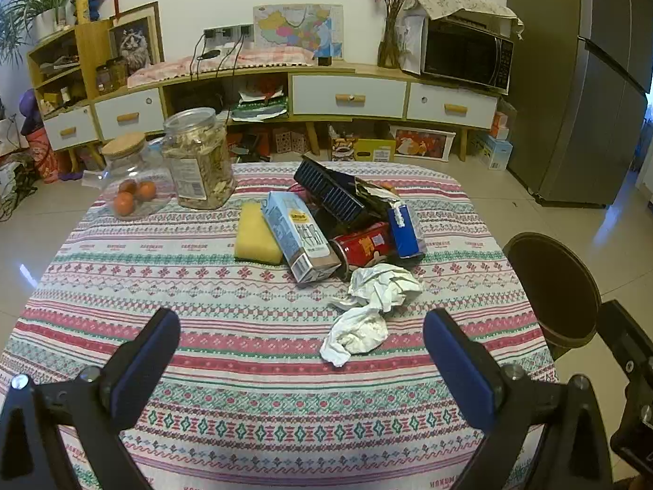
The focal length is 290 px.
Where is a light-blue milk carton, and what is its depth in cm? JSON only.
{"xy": [302, 236], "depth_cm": 32.0}
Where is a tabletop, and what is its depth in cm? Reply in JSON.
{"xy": [243, 386], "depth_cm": 23.7}
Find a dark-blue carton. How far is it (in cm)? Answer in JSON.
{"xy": [405, 229], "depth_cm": 30.0}
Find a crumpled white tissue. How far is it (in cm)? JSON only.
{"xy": [372, 311], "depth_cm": 25.9}
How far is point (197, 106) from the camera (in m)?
1.089
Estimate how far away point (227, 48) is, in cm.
101.4
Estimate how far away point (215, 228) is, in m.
0.401
